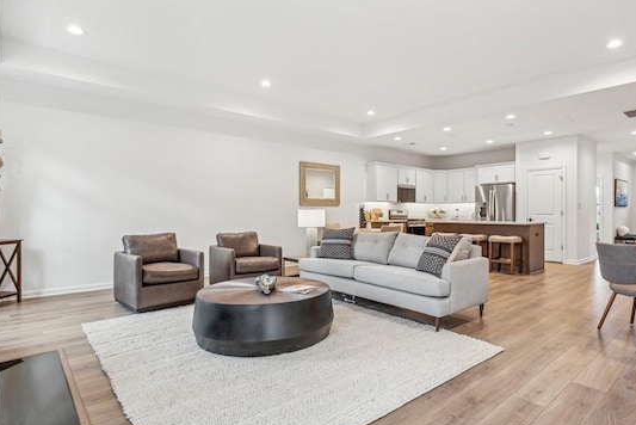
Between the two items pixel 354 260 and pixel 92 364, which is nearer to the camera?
pixel 92 364

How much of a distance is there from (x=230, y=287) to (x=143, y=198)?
301cm

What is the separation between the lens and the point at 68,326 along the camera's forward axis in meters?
3.79

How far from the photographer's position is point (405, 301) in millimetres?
3682

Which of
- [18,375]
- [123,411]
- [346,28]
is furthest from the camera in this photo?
[346,28]

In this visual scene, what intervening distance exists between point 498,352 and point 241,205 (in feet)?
16.3

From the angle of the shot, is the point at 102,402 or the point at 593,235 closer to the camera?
the point at 102,402

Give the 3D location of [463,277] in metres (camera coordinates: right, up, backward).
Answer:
(1.41, -0.63, -3.54)

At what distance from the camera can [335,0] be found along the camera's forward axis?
3292 millimetres

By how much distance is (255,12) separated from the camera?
3538 millimetres

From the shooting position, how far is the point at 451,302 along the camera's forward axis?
11.2 ft

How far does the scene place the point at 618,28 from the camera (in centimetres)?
361

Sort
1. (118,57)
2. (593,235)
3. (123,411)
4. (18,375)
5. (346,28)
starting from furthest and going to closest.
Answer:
(593,235)
(118,57)
(346,28)
(18,375)
(123,411)

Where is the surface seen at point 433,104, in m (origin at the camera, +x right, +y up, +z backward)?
(2.03, 1.89, -6.48)

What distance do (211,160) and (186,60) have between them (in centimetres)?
202

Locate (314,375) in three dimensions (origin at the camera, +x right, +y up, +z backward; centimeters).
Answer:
(-2, -110, -254)

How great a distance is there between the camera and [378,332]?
337 centimetres

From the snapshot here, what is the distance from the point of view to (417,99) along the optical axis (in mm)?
6209

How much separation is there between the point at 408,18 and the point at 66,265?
5205 millimetres

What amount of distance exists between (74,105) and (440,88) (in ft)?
17.0

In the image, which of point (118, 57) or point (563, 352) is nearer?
point (563, 352)

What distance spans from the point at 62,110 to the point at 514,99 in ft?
20.7

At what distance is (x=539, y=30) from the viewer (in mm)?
3711
